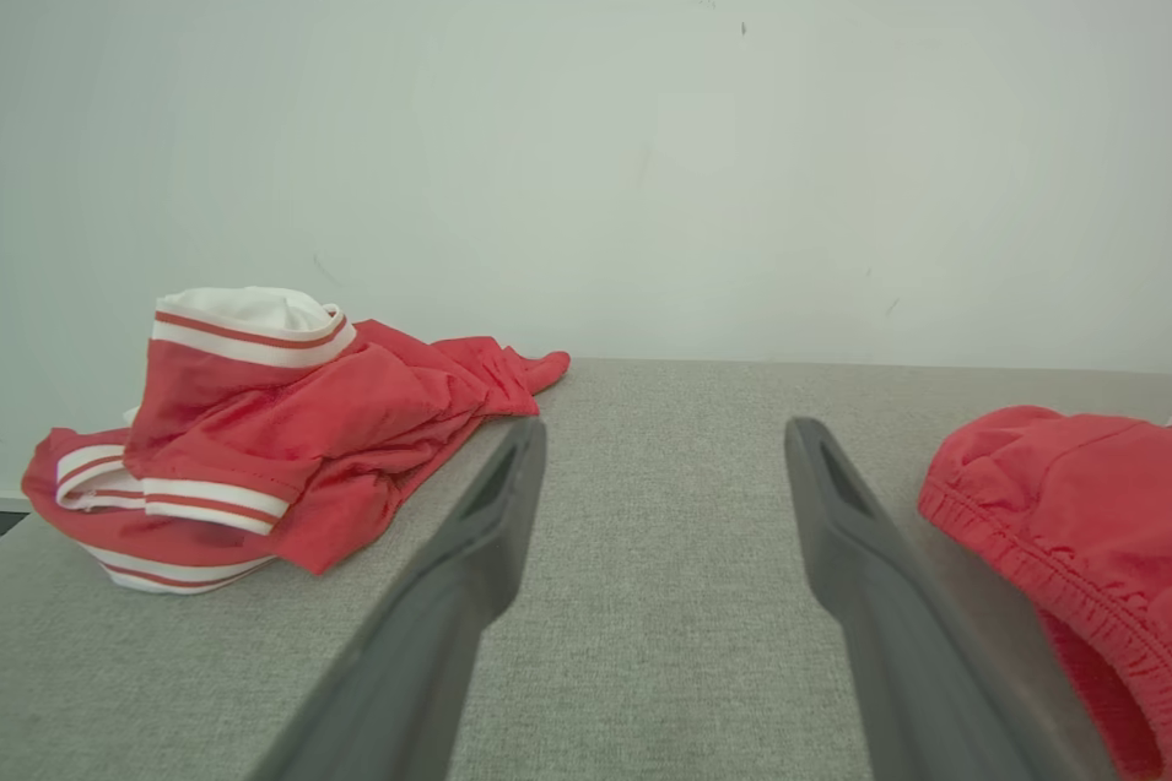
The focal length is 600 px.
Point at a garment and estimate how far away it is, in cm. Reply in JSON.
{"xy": [306, 415], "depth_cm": 25.5}
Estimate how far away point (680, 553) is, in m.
0.269
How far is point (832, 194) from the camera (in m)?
0.578
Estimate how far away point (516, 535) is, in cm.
9.0
